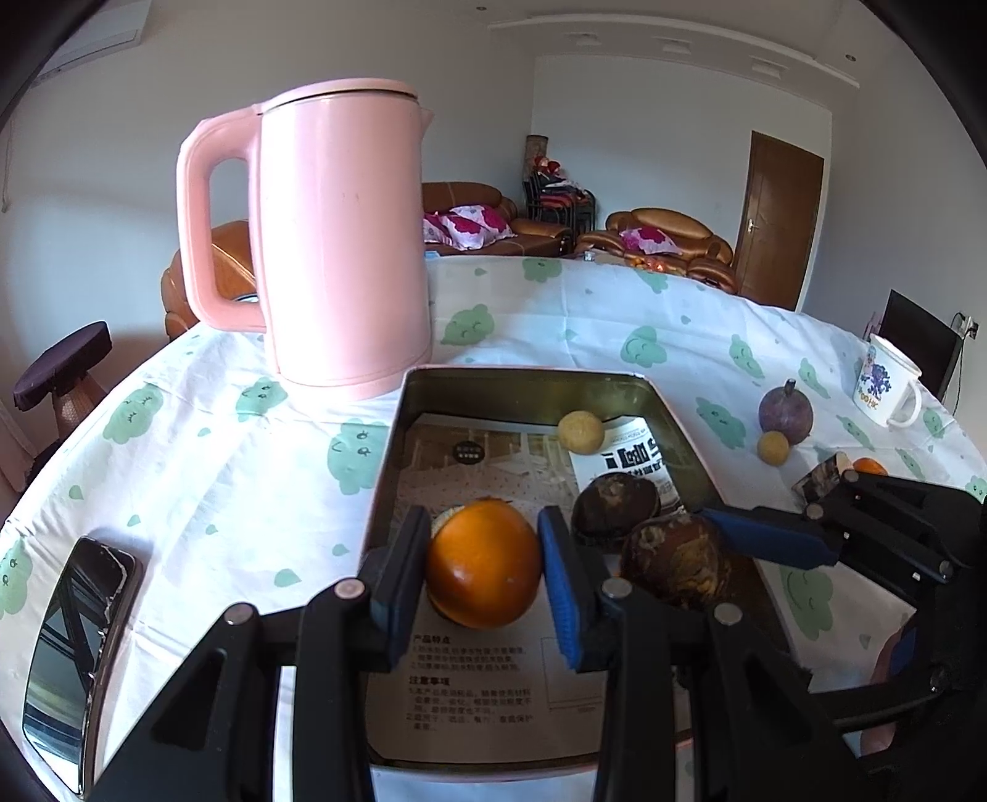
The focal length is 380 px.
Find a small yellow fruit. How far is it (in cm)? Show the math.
Location: (580, 430)
Endpoints: (557, 432), (604, 432)
Apparent size = 604 − 557 = 47 px
True size ≈ 2.8 cm
Distance from the camera = focal length × true size / apparent size = 380 × 2.8 / 47 = 22.6 cm
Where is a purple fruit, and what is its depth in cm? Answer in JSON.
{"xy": [786, 410], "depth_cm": 22.6}
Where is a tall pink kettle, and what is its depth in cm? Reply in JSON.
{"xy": [330, 154], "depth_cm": 17.3}
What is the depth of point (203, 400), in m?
0.249
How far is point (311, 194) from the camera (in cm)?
18.4
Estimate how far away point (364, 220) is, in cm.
20.8
